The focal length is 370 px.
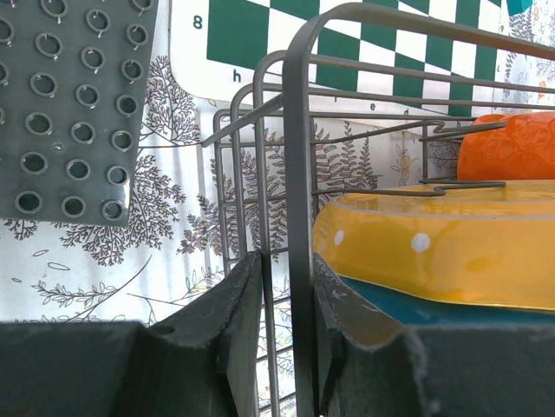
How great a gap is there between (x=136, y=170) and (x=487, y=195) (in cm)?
17.7

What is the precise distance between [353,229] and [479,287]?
0.150 feet

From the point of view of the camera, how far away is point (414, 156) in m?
0.303

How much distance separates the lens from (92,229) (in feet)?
0.586

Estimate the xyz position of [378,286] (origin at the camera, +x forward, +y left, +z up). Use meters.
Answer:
(0.132, -0.036, -0.028)

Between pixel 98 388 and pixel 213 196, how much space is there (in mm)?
183

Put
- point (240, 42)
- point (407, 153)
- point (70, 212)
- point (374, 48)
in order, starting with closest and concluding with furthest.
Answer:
point (70, 212) → point (240, 42) → point (374, 48) → point (407, 153)

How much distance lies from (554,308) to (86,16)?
0.667ft

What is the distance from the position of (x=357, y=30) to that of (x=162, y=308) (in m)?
0.218

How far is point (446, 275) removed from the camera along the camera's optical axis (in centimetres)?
11.6

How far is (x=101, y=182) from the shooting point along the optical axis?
0.169m

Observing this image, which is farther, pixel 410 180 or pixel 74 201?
pixel 410 180

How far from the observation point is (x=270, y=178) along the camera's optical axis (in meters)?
0.229

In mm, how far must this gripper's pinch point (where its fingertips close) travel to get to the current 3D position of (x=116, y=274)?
91

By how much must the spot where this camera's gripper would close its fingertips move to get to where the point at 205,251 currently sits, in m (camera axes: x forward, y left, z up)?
(0.062, 0.043, -0.004)

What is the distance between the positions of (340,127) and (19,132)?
0.596 feet

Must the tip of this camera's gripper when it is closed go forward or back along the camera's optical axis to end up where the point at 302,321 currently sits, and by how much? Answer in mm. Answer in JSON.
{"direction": "back", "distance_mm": 37}

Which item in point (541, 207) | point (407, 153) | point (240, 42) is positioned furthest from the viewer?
point (407, 153)

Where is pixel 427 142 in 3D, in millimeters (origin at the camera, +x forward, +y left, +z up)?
(307, -125, 55)

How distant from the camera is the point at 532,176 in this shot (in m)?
0.253

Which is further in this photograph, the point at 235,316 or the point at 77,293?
the point at 77,293

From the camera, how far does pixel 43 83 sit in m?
0.155

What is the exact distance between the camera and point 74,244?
17.5cm

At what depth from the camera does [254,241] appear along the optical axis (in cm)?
22.5

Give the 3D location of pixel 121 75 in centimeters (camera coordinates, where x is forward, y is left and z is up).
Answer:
(17.0, 7.0, 6.0)

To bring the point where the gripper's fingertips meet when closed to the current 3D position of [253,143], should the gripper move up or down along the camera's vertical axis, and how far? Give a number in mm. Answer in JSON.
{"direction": "up", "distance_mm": 57}

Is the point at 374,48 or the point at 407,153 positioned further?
the point at 407,153
